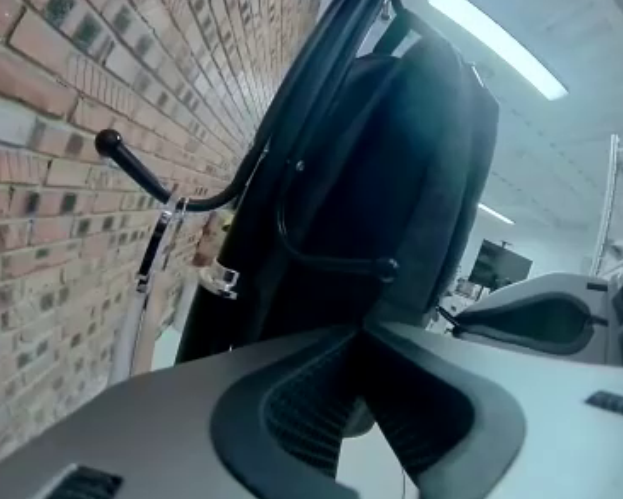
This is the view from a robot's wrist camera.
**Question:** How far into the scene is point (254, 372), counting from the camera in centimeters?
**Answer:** 8.0

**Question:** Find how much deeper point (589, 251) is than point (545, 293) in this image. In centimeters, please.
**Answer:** 268.0

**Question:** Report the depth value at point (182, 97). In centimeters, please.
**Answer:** 66.3

